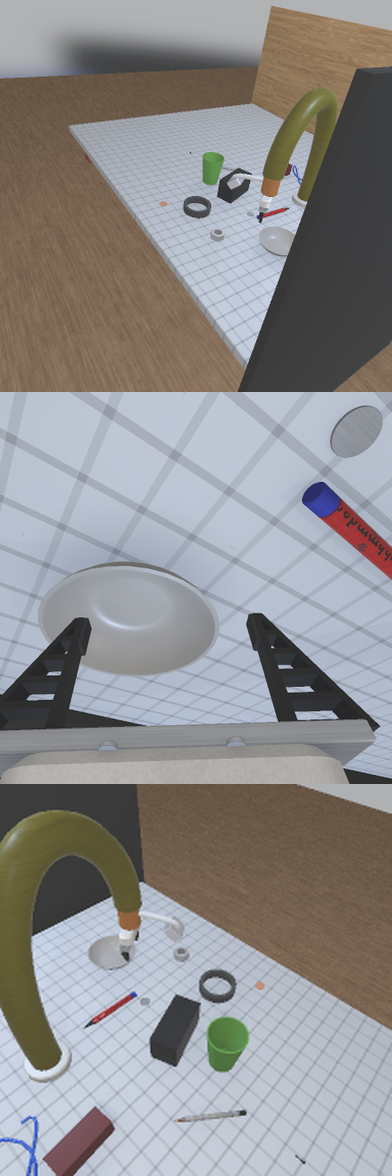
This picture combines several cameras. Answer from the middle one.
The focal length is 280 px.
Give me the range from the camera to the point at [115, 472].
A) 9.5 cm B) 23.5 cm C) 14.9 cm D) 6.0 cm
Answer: C
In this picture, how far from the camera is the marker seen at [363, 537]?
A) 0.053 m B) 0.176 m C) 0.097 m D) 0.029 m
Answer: B
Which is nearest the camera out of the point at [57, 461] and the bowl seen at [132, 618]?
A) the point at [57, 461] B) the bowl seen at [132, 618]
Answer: A
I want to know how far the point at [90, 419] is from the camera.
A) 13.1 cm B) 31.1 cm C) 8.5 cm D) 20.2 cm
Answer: A
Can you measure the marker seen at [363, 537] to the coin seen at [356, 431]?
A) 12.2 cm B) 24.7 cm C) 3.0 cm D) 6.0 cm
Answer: D
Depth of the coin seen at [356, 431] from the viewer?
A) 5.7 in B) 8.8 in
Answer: A
